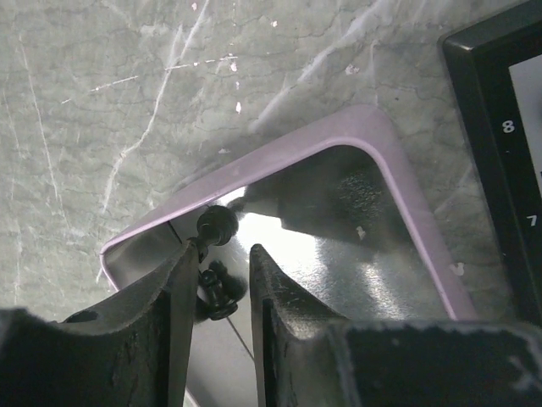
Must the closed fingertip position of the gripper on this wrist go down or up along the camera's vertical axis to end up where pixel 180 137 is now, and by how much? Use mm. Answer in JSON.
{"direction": "up", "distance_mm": 49}

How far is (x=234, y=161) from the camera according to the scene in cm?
15.0

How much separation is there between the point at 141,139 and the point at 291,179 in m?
0.08

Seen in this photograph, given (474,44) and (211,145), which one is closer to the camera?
(474,44)

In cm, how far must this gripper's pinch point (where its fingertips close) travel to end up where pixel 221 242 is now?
1.2

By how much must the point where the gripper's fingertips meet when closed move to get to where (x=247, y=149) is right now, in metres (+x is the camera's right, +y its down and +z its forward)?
(0.009, -0.042, 0.011)

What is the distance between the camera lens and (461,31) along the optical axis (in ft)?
0.36

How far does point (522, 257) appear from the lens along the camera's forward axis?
126 millimetres

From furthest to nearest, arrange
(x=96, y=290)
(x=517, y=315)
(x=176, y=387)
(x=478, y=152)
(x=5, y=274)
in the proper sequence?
(x=5, y=274)
(x=96, y=290)
(x=517, y=315)
(x=478, y=152)
(x=176, y=387)

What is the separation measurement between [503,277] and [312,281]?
0.07 metres

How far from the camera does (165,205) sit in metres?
0.15

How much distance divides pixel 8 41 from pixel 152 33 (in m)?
0.09

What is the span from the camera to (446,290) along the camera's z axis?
0.11 m

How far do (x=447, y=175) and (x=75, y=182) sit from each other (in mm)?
184

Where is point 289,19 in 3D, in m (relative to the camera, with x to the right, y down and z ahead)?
(0.006, -0.067, 0.133)

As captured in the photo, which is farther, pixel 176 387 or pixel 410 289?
pixel 410 289

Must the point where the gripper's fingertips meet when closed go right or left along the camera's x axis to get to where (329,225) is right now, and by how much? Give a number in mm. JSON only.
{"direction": "right", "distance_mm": 44}

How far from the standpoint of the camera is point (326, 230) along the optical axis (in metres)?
0.16

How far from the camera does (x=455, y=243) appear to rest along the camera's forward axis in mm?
147

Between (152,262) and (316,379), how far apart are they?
0.455 feet

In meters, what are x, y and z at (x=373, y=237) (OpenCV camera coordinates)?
(0.042, 0.014, 0.154)

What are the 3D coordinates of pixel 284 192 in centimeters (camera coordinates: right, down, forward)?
(0.5, -0.5, 15.8)

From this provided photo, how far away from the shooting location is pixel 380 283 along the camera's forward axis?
162 mm

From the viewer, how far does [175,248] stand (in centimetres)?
18.4

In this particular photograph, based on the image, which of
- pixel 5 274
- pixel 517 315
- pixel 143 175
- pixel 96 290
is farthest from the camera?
pixel 5 274

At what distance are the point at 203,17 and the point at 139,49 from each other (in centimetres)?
3.4

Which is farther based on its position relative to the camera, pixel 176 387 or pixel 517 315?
pixel 517 315
